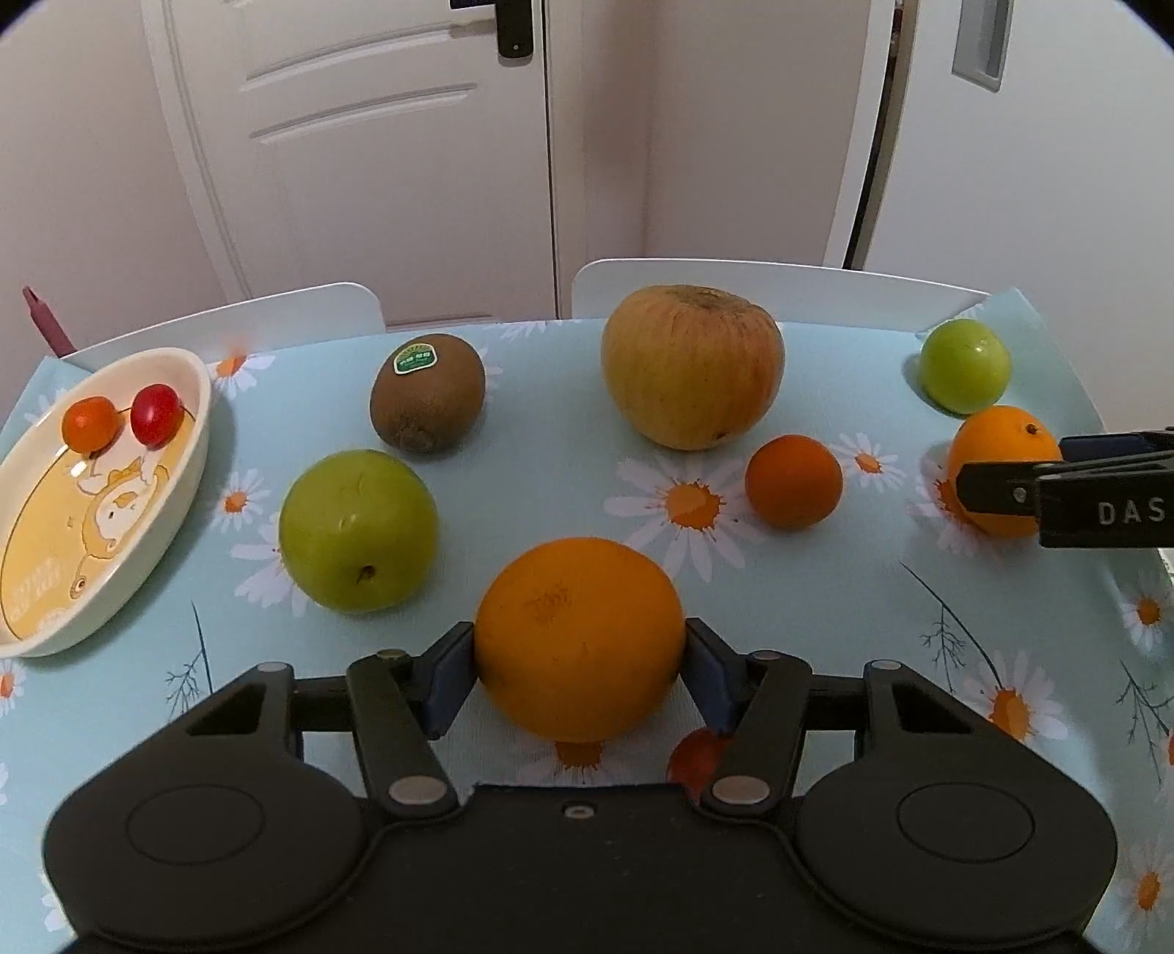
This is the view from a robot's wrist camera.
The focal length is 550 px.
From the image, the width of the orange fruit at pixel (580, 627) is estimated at 2 in.
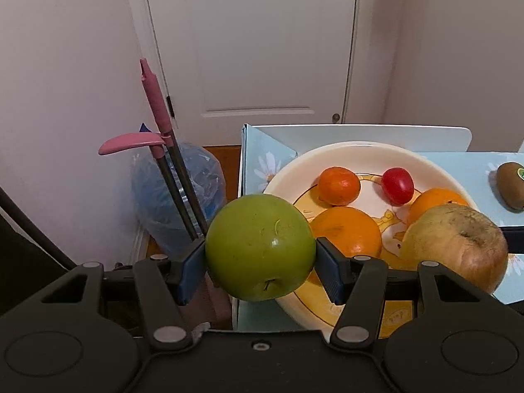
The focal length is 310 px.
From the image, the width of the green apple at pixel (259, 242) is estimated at 2 in.
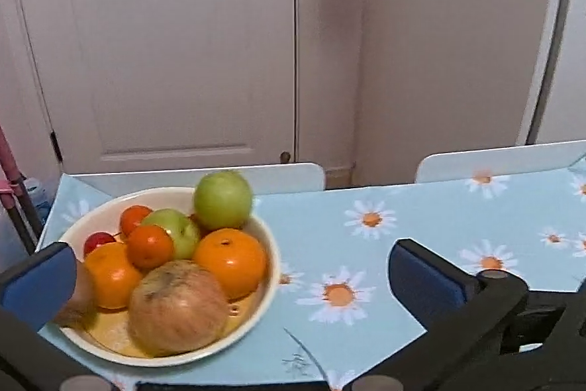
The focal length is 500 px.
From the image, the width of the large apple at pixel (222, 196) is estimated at 2 in.
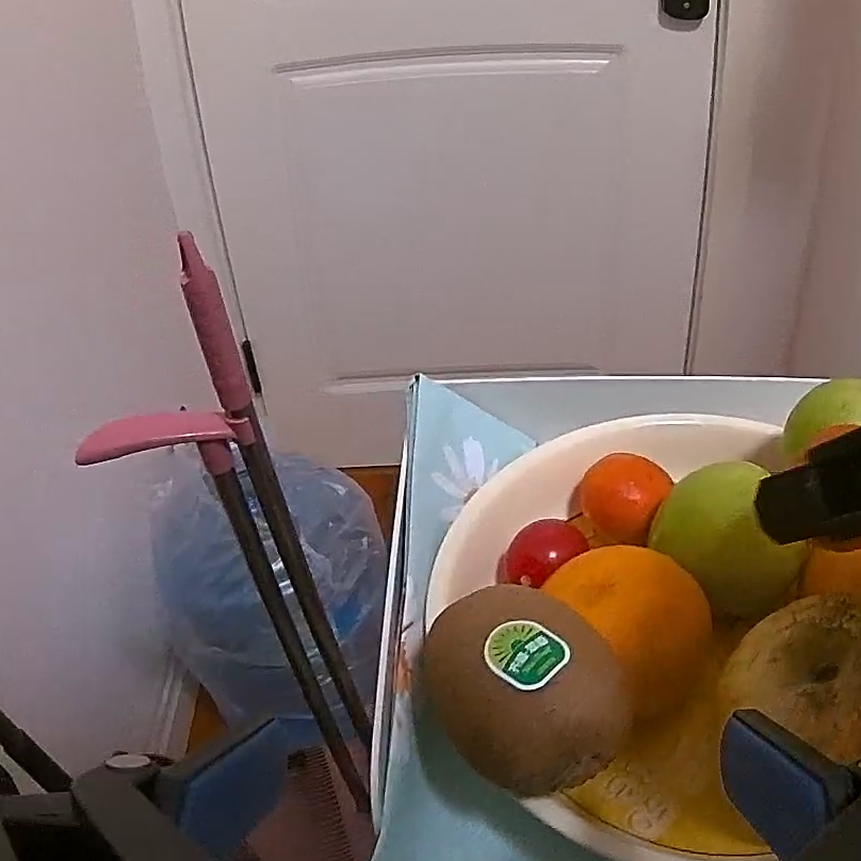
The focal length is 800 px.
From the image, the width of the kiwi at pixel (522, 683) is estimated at 2 in.
